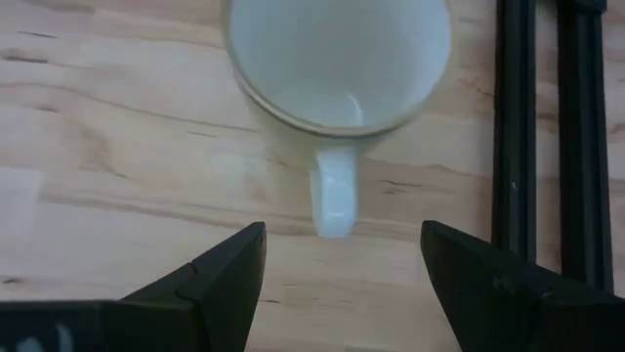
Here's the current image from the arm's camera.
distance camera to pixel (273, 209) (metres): 0.228
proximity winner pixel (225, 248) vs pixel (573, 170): pixel (225, 248)
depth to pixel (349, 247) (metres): 0.227
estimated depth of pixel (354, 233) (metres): 0.230
